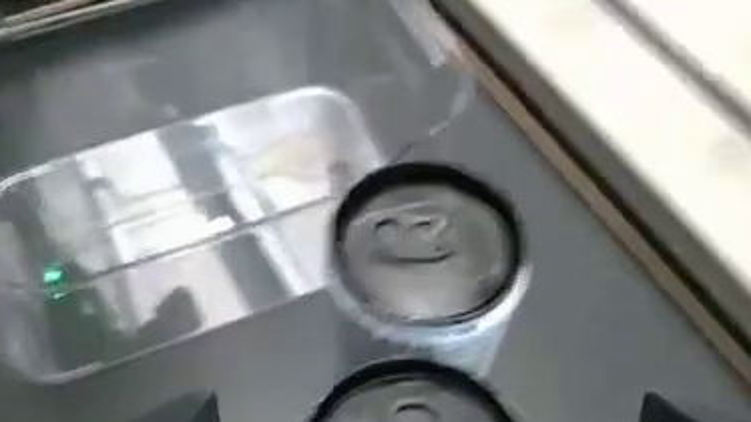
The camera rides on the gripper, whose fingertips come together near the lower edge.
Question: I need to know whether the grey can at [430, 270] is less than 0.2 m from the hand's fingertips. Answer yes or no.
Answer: yes

